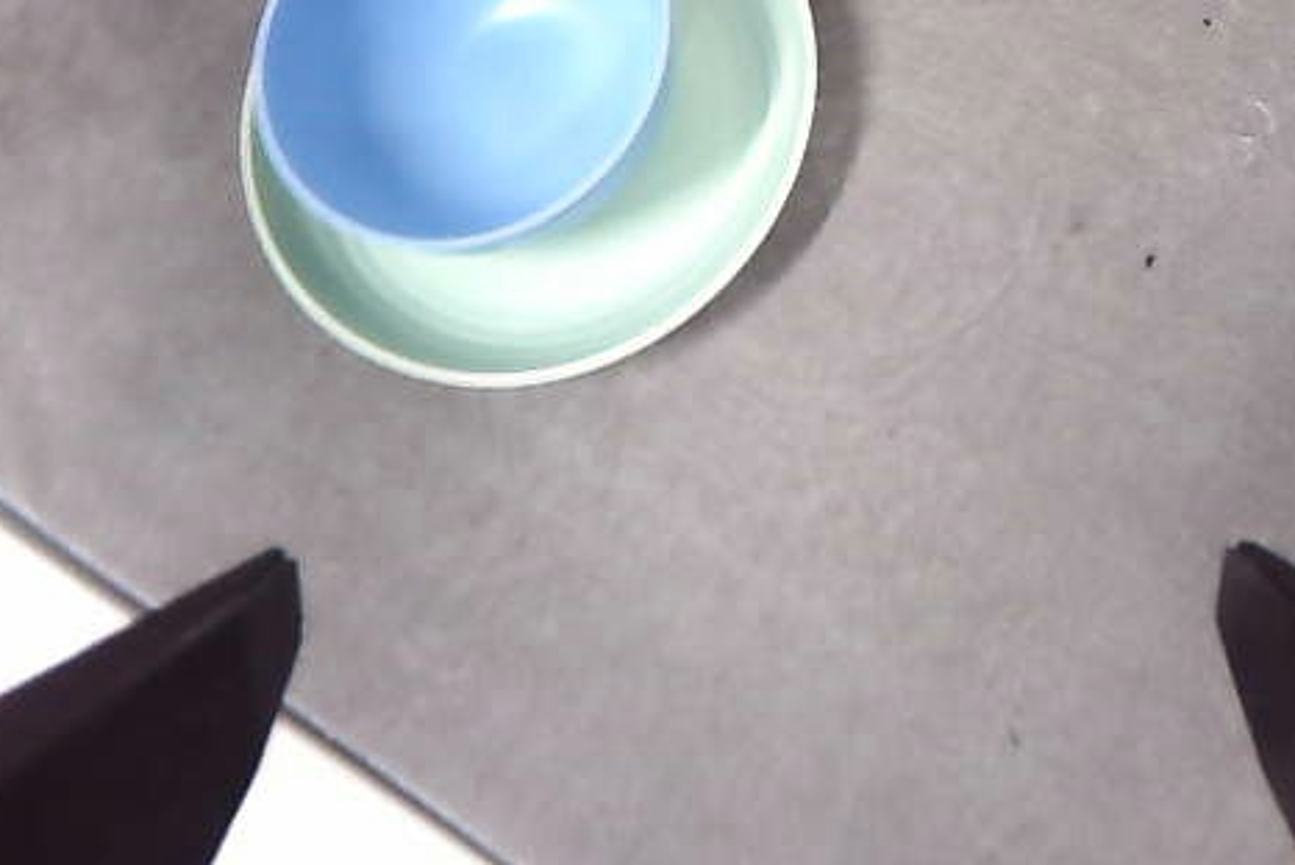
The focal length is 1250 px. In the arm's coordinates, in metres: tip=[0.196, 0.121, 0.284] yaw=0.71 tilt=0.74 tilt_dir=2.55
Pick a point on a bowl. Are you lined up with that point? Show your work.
Bowl: pixel (462, 40)
Going straight down, the gripper lands at: (968, 681)
Offset right in the image ≈ -0.164 m
Offset up in the image ≈ 0.215 m
Image right, in the arm's axes = (cos(yaw), sin(yaw)) = (cos(0.71), sin(0.71)) = (0.758, 0.652)
Image up, in the arm's axes = (-sin(yaw), cos(yaw)) = (-0.652, 0.758)
Move = offset right · image right + offset up · image up = -0.164 · (0.758, 0.652) + 0.215 · (-0.652, 0.758) = (-0.264, 0.056) m
Target = tip + move = (0.196, 0.121) + (-0.264, 0.056) = (-0.068, 0.177) m
Length of the move = √((-0.264)² + 0.056²) = 0.270 m
Lined up (within 0.02 m)? 0.270 ≥ 0.02, so no
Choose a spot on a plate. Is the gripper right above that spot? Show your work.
Plate: pixel (723, 154)
Going straight down, the gripper lands at: (968, 681)
Offset right in the image ≈ -0.071 m
Offset up in the image ≈ 0.167 m
Image right, in the arm's axes = (cos(yaw), sin(yaw)) = (cos(0.71), sin(0.71)) = (0.758, 0.652)
Image up, in the arm's axes = (-sin(yaw), cos(yaw)) = (-0.652, 0.758)
Move = offset right · image right + offset up · image up = -0.071 · (0.758, 0.652) + 0.167 · (-0.652, 0.758) = (-0.163, 0.080) m
Target = tip + move = (0.196, 0.121) + (-0.163, 0.080) = (0.033, 0.201) m
Length of the move = √((-0.163)² + 0.080²) = 0.182 m
Lined up (within 0.02 m)? 0.182 ≥ 0.02, so no
